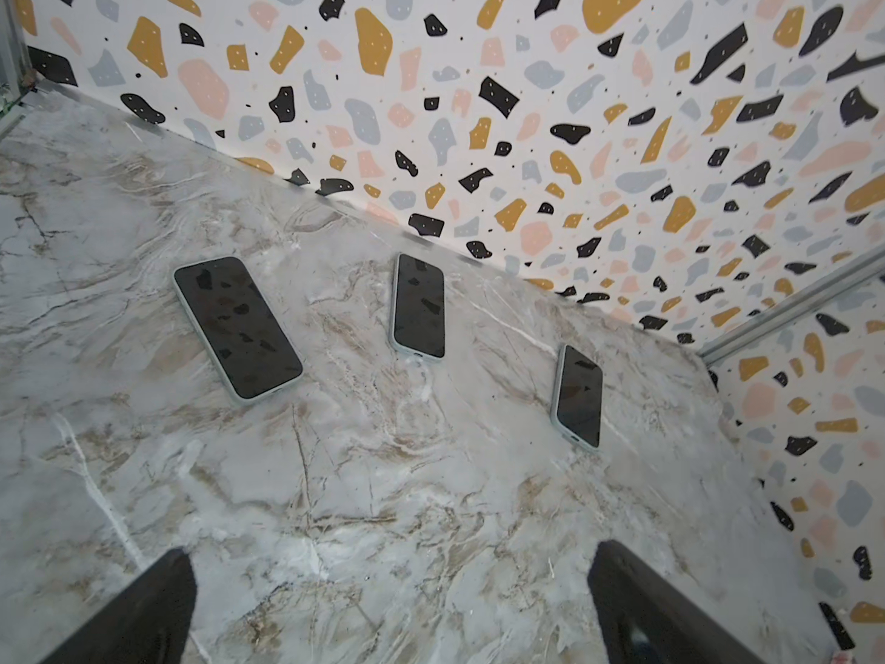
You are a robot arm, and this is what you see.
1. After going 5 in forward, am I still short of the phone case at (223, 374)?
Yes.
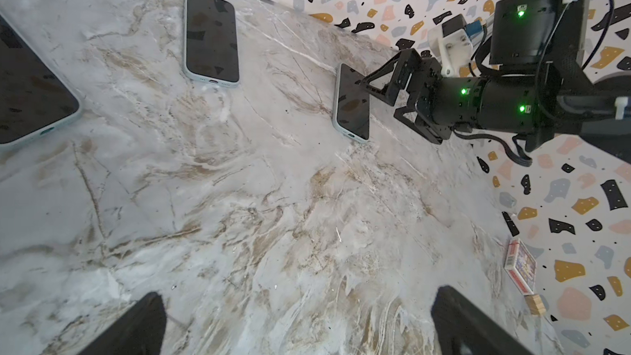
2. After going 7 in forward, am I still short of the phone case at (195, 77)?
Yes.
